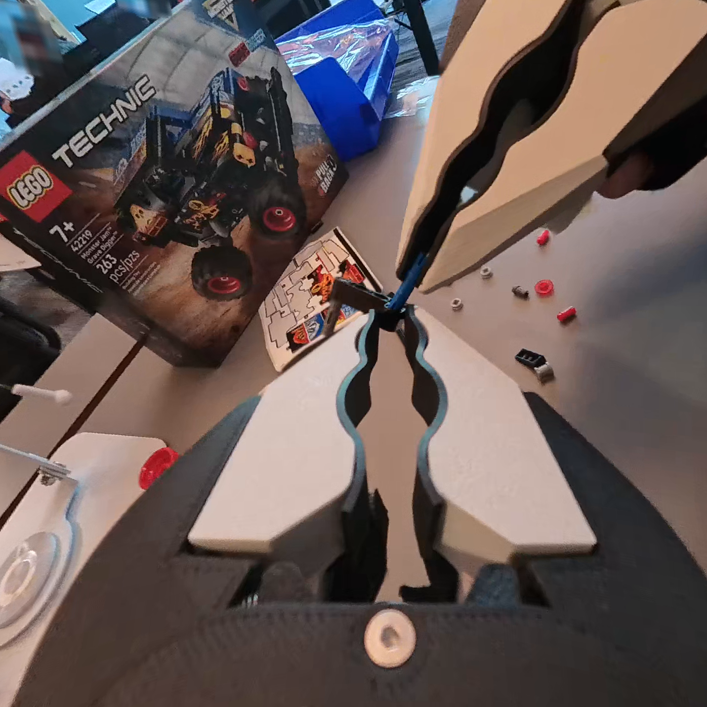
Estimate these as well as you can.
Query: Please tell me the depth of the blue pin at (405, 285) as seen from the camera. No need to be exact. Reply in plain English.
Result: The range from the camera to the blue pin at (405, 285) is 139 millimetres.
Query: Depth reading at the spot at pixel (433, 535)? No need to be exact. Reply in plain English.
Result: The camera depth at the spot at pixel (433, 535) is 71 millimetres.
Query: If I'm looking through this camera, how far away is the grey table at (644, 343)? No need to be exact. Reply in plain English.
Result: The camera depth at the grey table at (644, 343) is 194 millimetres.
